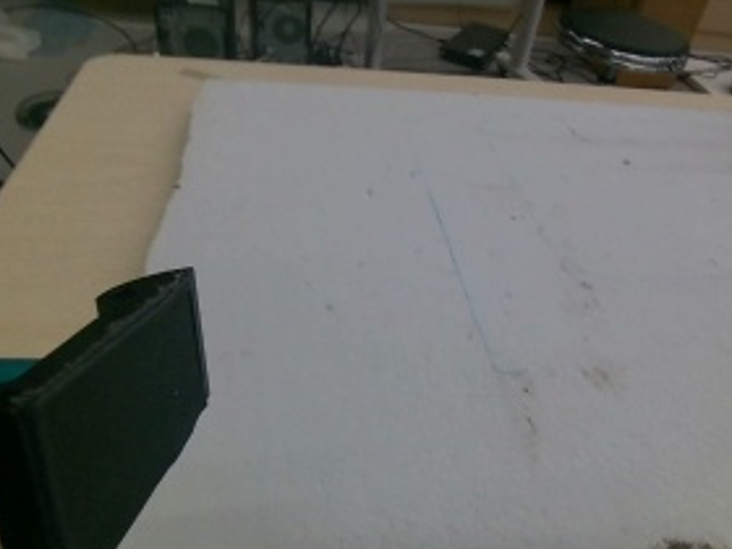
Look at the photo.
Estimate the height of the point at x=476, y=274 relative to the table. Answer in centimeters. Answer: About 0.0 centimeters.
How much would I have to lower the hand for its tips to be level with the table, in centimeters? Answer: About 9.7 centimeters.
